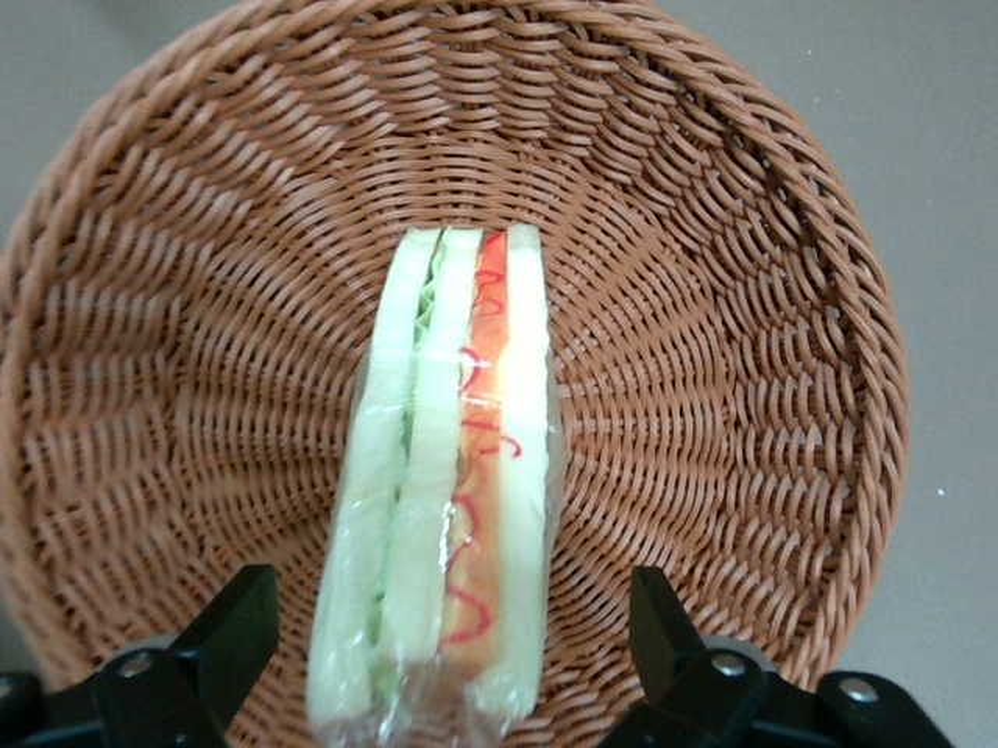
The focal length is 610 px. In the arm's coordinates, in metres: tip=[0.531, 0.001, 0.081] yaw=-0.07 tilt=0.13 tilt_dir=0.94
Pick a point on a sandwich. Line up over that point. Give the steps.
Sandwich: at (452, 468)
Where the gripper would land: (458, 575)
Error right in the picture ≈ -0.001 m
Error up in the picture ≈ 0.032 m
Picture right, in the arm's axes = (cos(yaw), sin(yaw)) = (cos(-0.07), sin(-0.07)) = (0.998, -0.070)
Picture up, in the arm's axes = (-sin(yaw), cos(yaw)) = (0.070, 0.998)
Move = error right · picture right + error up · picture up = -0.001 · (0.998, -0.070) + 0.032 · (0.070, 0.998) = (0.001, 0.032) m
New position = tip + move = (0.531, 0.001) + (0.001, 0.032) = (0.532, 0.033) m
Distance to move = √(0.001² + 0.032²) = 0.032 m
Lined up before moving (within 0.02 m)? 0.032 ≥ 0.02, so no
